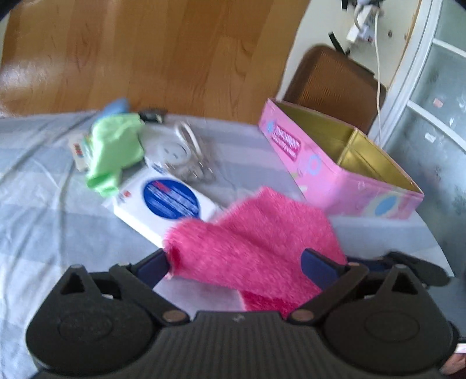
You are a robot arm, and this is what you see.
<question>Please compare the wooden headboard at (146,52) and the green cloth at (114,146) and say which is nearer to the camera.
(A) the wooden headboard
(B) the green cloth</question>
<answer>B</answer>
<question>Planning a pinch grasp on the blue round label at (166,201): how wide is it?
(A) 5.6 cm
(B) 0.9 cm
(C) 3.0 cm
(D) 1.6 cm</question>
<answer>A</answer>
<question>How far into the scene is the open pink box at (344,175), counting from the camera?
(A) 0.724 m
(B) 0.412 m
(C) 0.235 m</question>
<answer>C</answer>
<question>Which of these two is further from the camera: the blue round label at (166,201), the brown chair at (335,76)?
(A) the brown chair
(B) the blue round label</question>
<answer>A</answer>
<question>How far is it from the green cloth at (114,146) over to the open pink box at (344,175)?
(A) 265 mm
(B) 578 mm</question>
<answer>A</answer>
